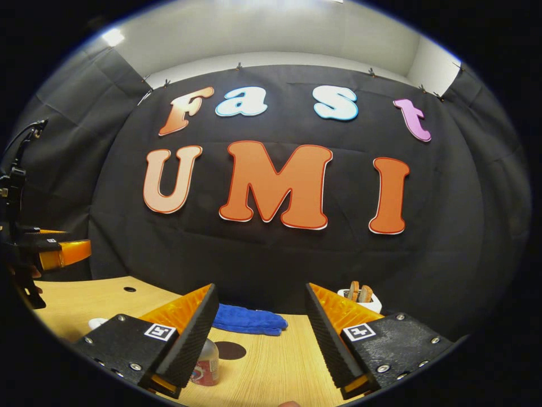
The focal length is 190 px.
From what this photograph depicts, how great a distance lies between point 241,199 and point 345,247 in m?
0.380

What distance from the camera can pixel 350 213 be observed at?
1.730 feet

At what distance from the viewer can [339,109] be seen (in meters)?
0.618

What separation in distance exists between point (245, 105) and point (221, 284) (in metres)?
0.839

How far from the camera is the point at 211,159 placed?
63.3 centimetres

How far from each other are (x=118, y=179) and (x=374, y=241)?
1.152 metres

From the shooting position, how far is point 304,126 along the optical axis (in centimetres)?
61.7

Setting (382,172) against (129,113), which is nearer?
(382,172)

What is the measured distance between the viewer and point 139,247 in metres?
0.612

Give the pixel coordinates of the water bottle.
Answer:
[205,364]

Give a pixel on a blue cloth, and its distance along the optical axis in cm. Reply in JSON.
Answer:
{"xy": [249, 320], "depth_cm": 45.4}

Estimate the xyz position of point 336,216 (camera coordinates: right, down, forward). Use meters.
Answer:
(0.204, 0.043, 0.535)

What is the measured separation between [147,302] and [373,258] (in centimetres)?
79.5

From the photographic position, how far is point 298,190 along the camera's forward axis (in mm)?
566

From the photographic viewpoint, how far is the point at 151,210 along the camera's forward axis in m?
0.625

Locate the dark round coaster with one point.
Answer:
(231,350)

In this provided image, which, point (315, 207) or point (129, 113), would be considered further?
point (129, 113)

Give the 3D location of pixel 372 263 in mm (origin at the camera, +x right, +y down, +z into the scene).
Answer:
(333, 215, 494)

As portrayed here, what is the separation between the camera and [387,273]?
48.0 cm
